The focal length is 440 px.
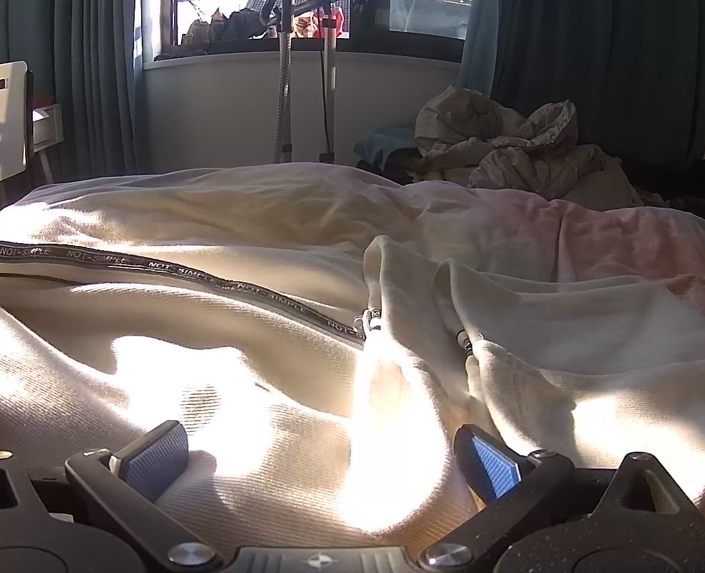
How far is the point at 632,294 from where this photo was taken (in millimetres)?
288

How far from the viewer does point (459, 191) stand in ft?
1.601

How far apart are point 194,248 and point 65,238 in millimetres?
142

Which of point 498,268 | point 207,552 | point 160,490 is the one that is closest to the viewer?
point 207,552

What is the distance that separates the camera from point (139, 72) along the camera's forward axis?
53.30 inches

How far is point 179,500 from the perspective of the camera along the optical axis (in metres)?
0.105

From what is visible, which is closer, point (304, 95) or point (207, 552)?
point (207, 552)

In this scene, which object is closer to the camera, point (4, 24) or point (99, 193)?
point (99, 193)

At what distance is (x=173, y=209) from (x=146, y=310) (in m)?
0.211

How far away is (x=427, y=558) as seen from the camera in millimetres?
59

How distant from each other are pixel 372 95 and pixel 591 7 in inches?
37.62

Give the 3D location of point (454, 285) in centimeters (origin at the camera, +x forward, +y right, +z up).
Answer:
(24.1, 5.7, 0.1)

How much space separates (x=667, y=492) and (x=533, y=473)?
0.033 m

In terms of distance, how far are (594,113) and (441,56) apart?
0.623 metres

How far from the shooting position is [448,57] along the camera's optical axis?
1466 mm

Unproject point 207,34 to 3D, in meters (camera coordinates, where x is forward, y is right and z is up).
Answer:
(1.528, -0.570, 1.056)

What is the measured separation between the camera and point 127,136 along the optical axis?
1.411 metres

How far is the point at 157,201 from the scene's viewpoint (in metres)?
0.383

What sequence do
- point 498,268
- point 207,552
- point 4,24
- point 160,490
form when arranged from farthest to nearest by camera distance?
point 4,24
point 498,268
point 160,490
point 207,552

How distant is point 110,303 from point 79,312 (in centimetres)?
1.9

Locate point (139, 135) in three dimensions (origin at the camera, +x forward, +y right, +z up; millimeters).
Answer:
(1442, -785, 586)

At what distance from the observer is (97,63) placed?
4.176ft

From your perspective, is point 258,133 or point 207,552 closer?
point 207,552
